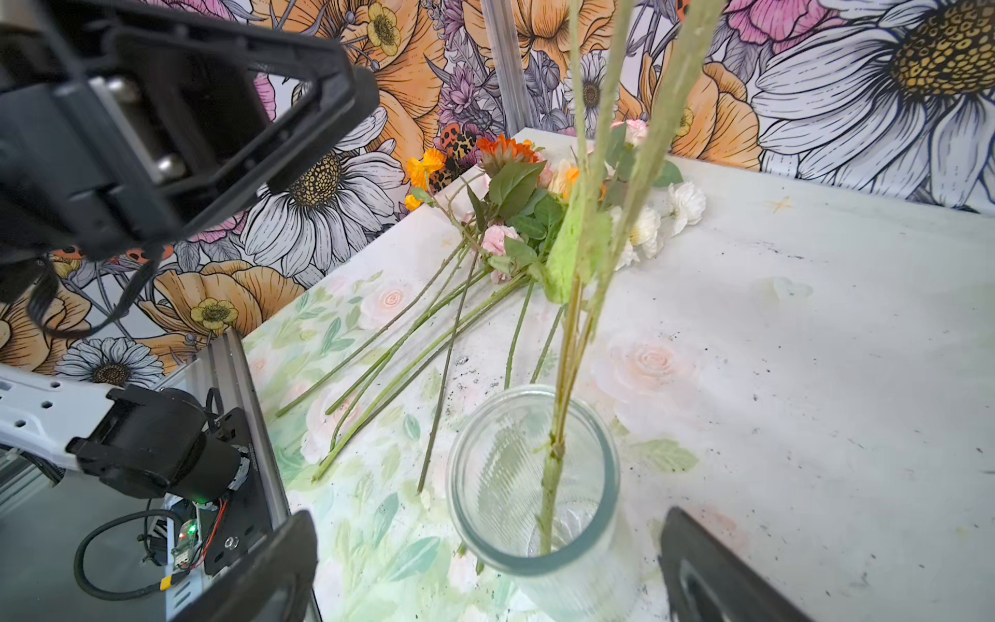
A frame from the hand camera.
Query: Distance the end effector must still advance to draw even with the pink rose located at (x=499, y=231), in millimetres? No need to be exact. Number only.
Result: 413
Query: What distance along the pointing axis separates the jaws from the fuzzy green stem located at (x=534, y=281), in millimetres? No need to be exact. Number only.
Result: 388
Query: Do I correct left or right to get aligned with the fuzzy green stem located at (x=534, y=281)?
Result: right
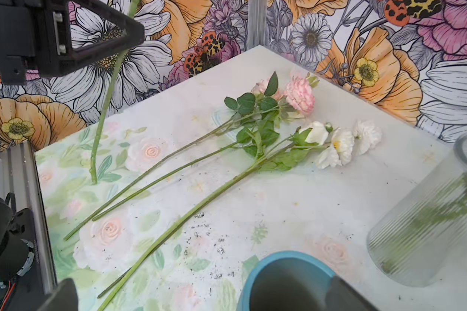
Query: Distance the end effector must still advance to draw even with the vase located at (x=462, y=202), in millimetres? No need to be exact. Number only.
Result: 133
Query: What distance along the pointing axis separates the jaws from the slightly soft green stem located at (x=234, y=143), in millimetres? No need to be exact. Number only.
Result: 419
Query: Do I correct left or right to get aligned with the vase located at (x=462, y=202)?
Result: right
